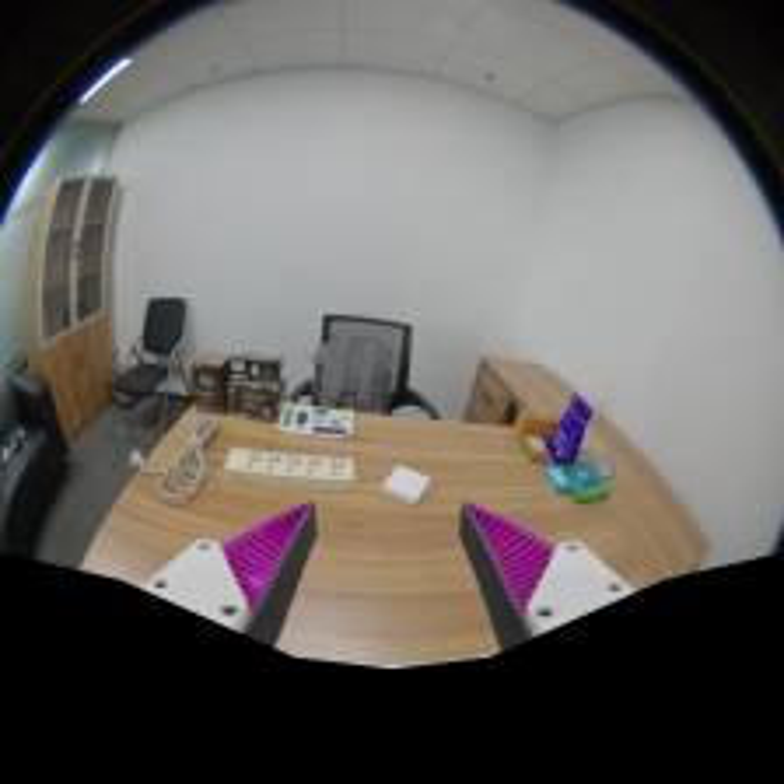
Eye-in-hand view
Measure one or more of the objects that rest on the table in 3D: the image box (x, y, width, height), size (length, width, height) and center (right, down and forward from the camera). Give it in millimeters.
- white power strip: [224, 448, 133, 42]; [270, 69, 35]; [-206, 162, 579] mm
- white square box: [382, 466, 48, 38]; [76, 74, 28]; [29, 195, 608] mm

